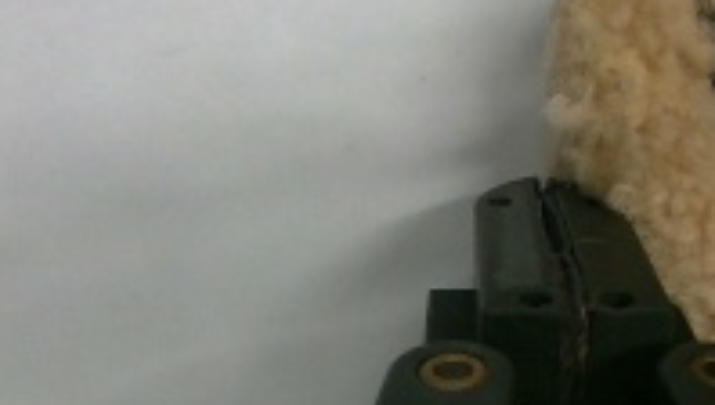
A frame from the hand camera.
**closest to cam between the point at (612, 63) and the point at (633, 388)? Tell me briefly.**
The point at (633, 388), I think.

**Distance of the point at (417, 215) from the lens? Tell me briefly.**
Depth: 0.116 m.

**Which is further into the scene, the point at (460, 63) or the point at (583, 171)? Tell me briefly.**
Farther: the point at (460, 63)

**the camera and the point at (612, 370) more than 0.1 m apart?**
no

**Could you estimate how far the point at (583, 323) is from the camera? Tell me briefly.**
Close to 0.074 m.

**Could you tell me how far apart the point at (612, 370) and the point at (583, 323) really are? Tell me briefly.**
Just about 0.005 m.

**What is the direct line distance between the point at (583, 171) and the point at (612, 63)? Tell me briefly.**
That's roughly 0.018 m.

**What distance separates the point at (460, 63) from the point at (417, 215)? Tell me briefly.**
About 0.027 m apart.

